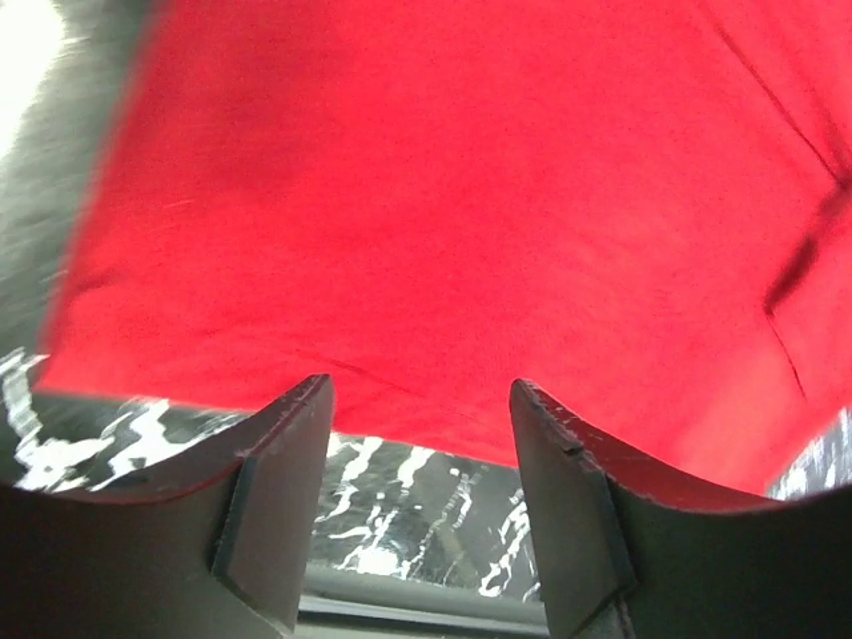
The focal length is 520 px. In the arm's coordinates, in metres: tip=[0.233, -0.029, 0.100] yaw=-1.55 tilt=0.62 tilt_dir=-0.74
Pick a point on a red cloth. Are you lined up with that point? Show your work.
Red cloth: at (430, 203)
Where the gripper would land if it went straight down: (328, 287)
Gap right in the image ≈ 0.048 m
Gap up in the image ≈ 0.033 m
Image right, in the arm's axes = (cos(yaw), sin(yaw)) = (cos(-1.55), sin(-1.55)) = (0.021, -1.000)
Image up, in the arm's axes = (-sin(yaw), cos(yaw)) = (1.000, 0.021)
Move = gap right * image right + gap up * image up = 0.048 * (0.021, -1.000) + 0.033 * (1.000, 0.021) = (0.034, -0.047) m
Target = tip + move = (0.233, -0.029) + (0.034, -0.047) = (0.267, -0.076) m
Distance to move = sqrt(0.034^2 + (-0.047)^2) = 0.058 m
Lined up (within 0.02 m)? 0.058 >= 0.02, so no
